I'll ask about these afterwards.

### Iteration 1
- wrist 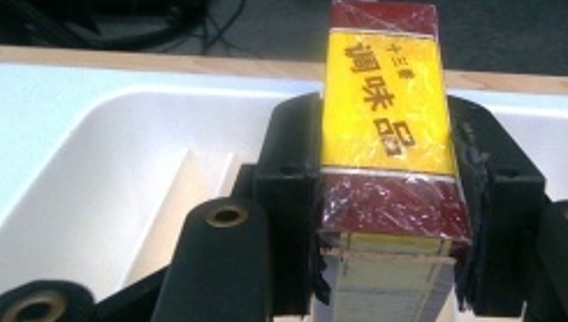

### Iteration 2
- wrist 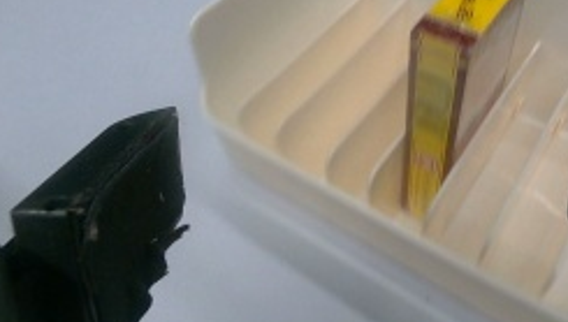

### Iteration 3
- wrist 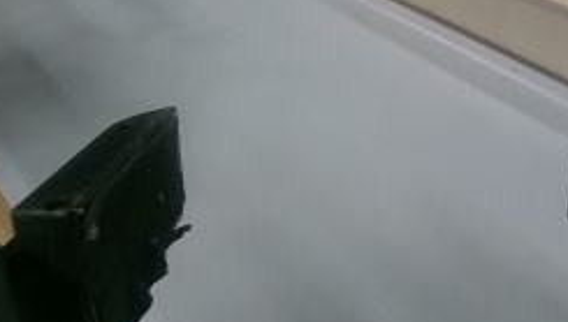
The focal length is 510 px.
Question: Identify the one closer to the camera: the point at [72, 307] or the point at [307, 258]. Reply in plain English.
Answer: Between the point at [72, 307] and the point at [307, 258], the one closer to the camera is the point at [72, 307].

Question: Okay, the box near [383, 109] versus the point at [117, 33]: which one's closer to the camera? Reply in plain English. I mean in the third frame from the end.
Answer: Comparing how far the box near [383, 109] and the point at [117, 33] are from the camera, the nearer is the box near [383, 109].

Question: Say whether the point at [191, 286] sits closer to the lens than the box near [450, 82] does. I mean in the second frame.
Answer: no

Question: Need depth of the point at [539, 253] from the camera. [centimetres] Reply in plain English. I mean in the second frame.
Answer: From the lens, the point at [539, 253] is about 25 cm away.

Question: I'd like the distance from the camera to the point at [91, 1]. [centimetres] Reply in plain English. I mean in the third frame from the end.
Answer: The z-distance from the camera to the point at [91, 1] is 158 cm.

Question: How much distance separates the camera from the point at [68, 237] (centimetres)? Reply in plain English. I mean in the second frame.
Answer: The camera is separated from the point at [68, 237] by 6 cm.

